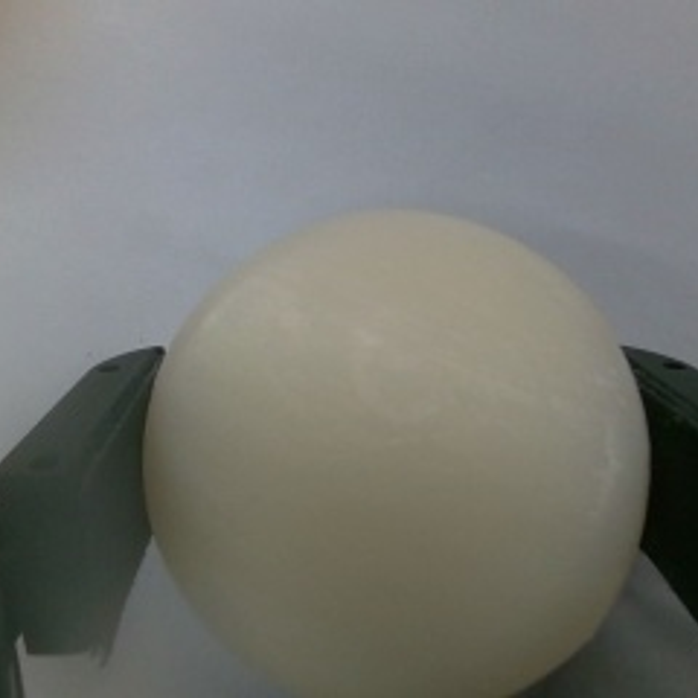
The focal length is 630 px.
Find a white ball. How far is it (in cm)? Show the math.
Location: (396, 428)
Edges: (146, 455), (647, 455)
Size in the image = 647 - 146 = 501 px
Real size ≈ 6.1 cm
Distance = focal length × real size / size in the image = 630 × 6.1 / 501 = 7.7 cm
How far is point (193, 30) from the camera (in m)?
0.143
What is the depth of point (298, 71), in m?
0.136
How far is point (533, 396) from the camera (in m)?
0.071
